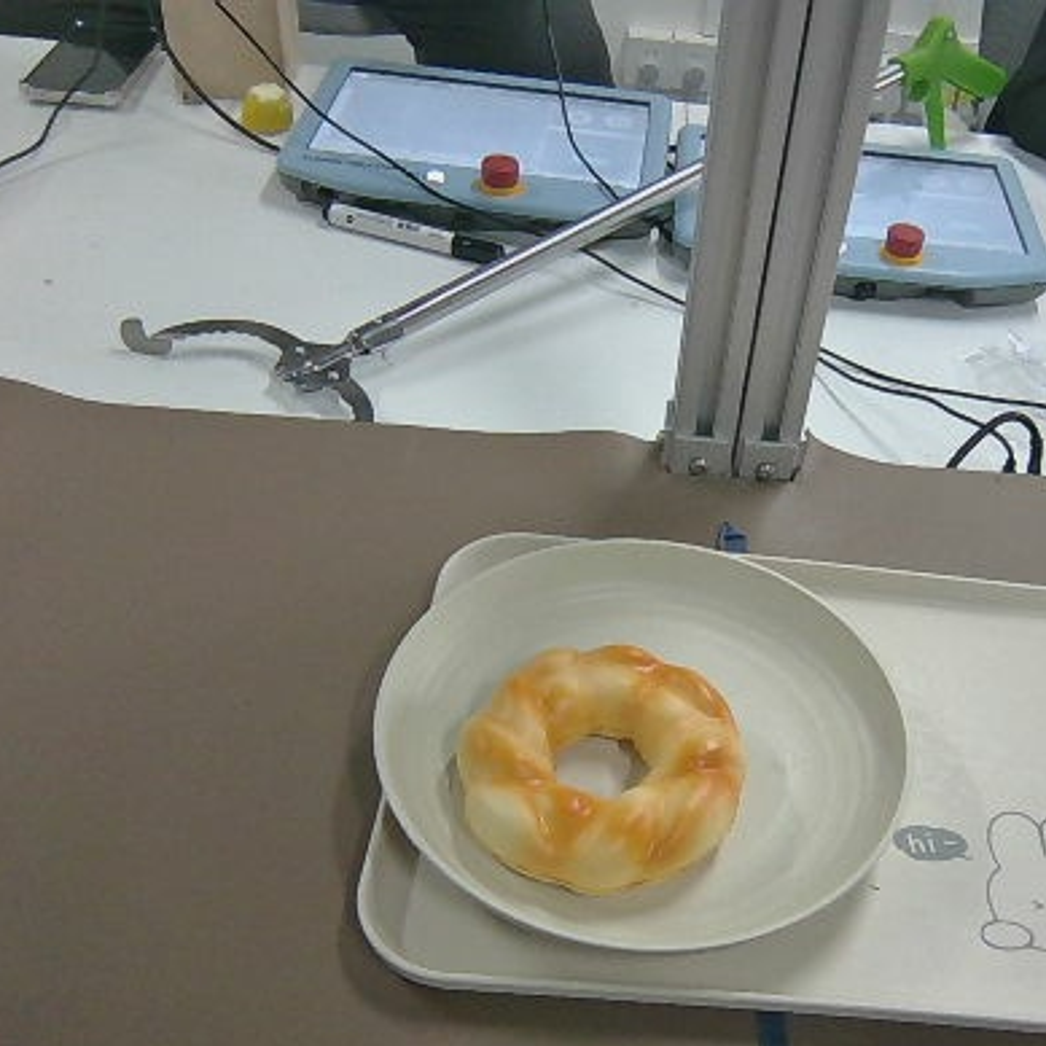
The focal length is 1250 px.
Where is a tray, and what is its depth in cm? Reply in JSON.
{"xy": [1039, 899], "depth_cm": 46.2}
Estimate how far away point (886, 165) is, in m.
1.08
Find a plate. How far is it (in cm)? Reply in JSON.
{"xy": [799, 678], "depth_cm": 51.5}
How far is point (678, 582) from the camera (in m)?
0.53
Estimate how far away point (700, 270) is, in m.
0.54
